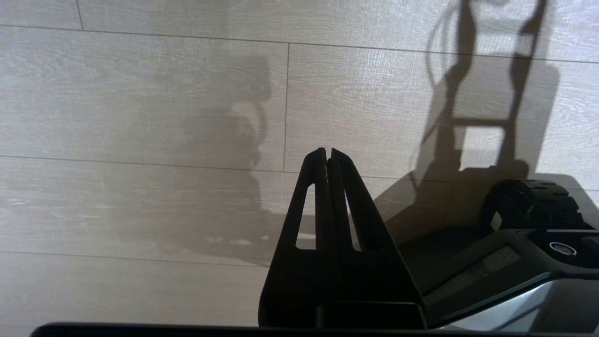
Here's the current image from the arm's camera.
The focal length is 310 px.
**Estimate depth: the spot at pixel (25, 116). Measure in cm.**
Approximately 48.4 centimetres

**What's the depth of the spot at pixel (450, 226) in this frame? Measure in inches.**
Approximately 21.5 inches

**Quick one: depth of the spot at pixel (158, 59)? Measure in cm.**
Approximately 44.6 centimetres

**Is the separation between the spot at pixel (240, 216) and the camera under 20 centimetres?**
Nope

